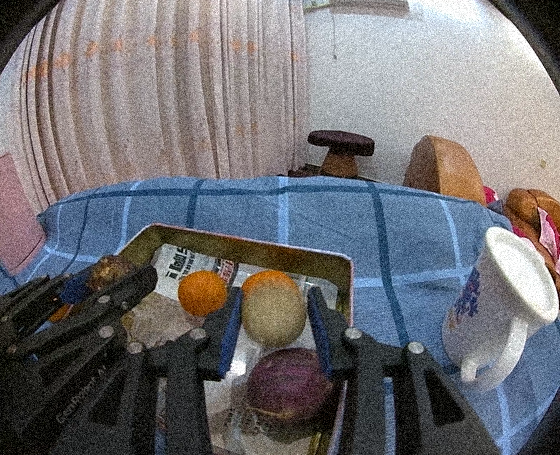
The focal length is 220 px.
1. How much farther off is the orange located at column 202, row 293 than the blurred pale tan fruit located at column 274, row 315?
58 mm
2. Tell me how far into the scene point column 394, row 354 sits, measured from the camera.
65 mm
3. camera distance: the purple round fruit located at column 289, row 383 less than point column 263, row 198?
yes
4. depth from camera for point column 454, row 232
190 mm
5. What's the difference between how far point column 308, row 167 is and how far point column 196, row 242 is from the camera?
2177 mm
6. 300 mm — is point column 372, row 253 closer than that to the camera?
yes
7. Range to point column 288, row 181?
240 mm
